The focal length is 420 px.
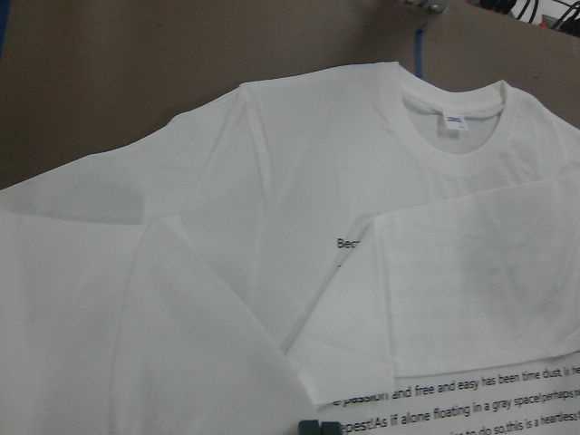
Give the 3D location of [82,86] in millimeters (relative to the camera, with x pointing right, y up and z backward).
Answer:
(-168, 108, -340)

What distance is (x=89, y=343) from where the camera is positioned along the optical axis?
30.4 centimetres

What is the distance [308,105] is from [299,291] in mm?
180

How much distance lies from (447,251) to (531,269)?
0.375 feet

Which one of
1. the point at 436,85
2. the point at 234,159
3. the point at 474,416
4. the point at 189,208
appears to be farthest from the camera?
the point at 436,85

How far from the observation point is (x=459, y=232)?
44.3 centimetres

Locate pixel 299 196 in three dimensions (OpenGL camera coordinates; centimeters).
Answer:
(0.8, 2.2, -38.7)

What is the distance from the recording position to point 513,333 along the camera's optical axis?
0.44 meters

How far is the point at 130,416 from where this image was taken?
0.30 m

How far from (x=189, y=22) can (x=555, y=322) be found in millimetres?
487

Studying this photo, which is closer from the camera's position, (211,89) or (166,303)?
(166,303)

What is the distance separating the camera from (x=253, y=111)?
0.39 m

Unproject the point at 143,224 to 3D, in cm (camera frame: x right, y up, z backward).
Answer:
(-11.6, -0.3, -33.5)

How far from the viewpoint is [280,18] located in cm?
42.0

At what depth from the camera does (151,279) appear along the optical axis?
0.33 m

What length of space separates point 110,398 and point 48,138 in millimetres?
200

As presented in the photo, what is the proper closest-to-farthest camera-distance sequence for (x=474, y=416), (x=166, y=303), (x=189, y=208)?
(x=166, y=303)
(x=189, y=208)
(x=474, y=416)

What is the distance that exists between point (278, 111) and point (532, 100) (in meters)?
0.34

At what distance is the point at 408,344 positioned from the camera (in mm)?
393

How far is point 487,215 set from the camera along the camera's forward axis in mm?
462

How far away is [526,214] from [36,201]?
488mm

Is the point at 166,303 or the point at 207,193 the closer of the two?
the point at 166,303

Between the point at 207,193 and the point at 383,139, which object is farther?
the point at 383,139
